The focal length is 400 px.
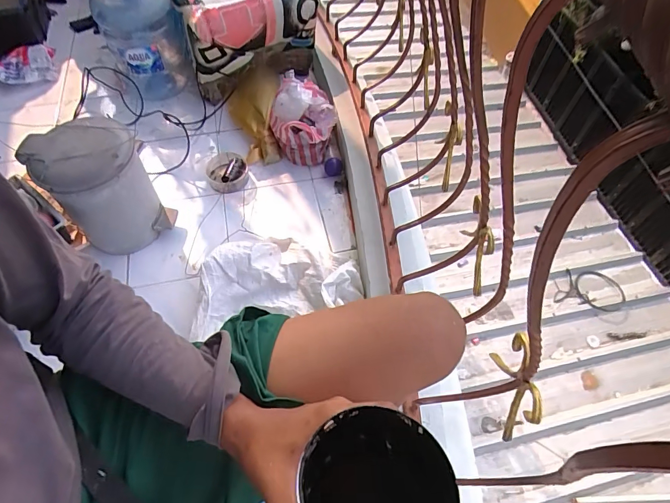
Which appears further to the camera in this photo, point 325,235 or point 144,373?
point 325,235

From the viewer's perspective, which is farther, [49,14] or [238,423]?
[49,14]

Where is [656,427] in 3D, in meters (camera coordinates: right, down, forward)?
(1.482, 0.819, 1.976)

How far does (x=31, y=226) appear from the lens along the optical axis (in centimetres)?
29.4

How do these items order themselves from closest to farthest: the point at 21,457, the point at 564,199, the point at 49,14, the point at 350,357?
the point at 564,199 → the point at 21,457 → the point at 350,357 → the point at 49,14

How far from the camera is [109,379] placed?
352 mm

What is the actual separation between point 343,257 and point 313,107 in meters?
0.495

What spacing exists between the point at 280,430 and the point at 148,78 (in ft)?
5.019

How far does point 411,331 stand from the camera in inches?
14.97

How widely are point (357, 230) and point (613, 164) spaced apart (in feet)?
3.084

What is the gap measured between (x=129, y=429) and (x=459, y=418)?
2.730ft

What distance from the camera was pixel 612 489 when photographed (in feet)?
5.943

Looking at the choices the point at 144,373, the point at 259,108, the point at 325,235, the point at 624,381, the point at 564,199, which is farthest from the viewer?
the point at 624,381

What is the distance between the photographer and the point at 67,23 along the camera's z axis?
1759 mm

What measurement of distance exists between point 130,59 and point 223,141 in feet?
1.352

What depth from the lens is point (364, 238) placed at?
1.114m

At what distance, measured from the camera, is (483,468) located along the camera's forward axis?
181.4 centimetres

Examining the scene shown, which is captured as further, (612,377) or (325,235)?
(612,377)

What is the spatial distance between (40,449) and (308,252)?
0.860 m

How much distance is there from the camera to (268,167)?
1.338 metres

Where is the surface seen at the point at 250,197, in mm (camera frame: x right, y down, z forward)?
(-284, -178, 1306)

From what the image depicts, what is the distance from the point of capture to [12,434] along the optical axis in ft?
0.879

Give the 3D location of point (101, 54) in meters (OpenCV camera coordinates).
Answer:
(-0.963, -0.812, 1.568)
